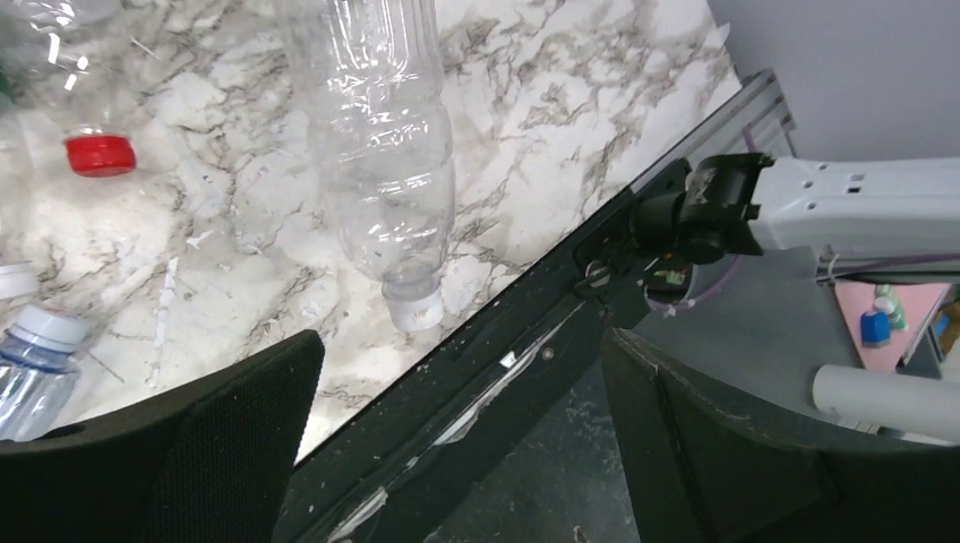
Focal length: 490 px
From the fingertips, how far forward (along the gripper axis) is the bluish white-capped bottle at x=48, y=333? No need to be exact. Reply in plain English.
Roughly 7 centimetres ahead of the tips.

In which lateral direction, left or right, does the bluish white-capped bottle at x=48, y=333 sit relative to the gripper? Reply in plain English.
Easy: left.

